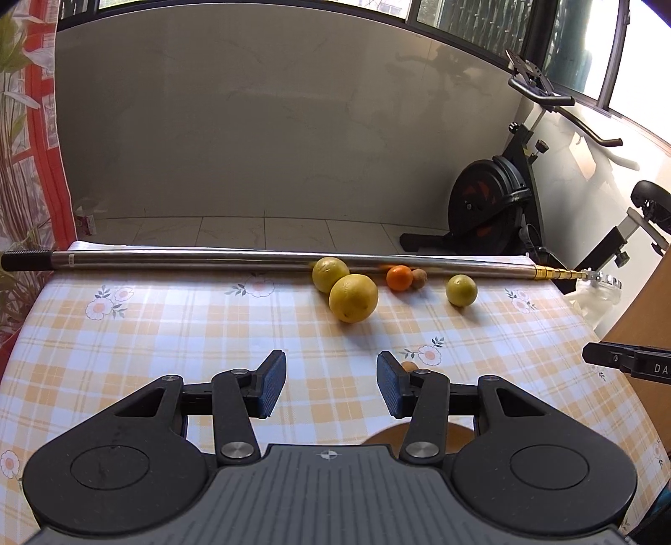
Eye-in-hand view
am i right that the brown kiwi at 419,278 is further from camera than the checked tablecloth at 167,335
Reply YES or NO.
YES.
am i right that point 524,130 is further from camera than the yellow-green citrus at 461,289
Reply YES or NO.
YES.
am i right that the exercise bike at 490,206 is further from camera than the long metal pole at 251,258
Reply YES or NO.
YES.
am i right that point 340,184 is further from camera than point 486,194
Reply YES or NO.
YES.
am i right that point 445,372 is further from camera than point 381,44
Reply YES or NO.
NO.
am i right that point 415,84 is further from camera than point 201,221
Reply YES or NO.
NO.
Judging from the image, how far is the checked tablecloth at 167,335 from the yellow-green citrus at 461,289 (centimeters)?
About 38.5 centimetres.
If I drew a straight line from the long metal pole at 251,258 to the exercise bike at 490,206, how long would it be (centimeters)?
About 111.6 centimetres.
